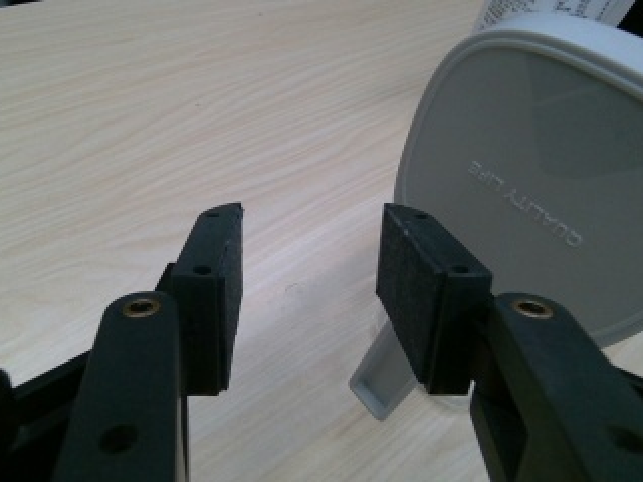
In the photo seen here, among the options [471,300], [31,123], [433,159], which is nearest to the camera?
[471,300]

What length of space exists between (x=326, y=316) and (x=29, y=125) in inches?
10.29

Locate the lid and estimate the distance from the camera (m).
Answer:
(563, 191), 0.106 m

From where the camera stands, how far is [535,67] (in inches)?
3.89

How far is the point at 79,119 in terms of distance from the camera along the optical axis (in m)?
0.32

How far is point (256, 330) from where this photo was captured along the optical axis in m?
0.23

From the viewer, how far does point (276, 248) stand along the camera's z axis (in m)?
0.27

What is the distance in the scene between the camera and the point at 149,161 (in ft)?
0.99

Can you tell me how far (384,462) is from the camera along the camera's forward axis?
8.02 inches

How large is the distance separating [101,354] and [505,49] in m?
0.10

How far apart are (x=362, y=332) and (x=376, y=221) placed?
0.275 ft

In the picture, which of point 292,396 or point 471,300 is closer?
point 471,300

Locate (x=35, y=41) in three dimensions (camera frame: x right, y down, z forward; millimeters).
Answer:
(-262, -183, 374)

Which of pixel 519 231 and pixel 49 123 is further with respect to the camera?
pixel 49 123

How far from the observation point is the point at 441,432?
0.22 m

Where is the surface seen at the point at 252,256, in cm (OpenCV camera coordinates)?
(-4.3, 0.9, 26.4)

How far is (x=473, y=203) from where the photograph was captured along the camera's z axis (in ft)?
0.41
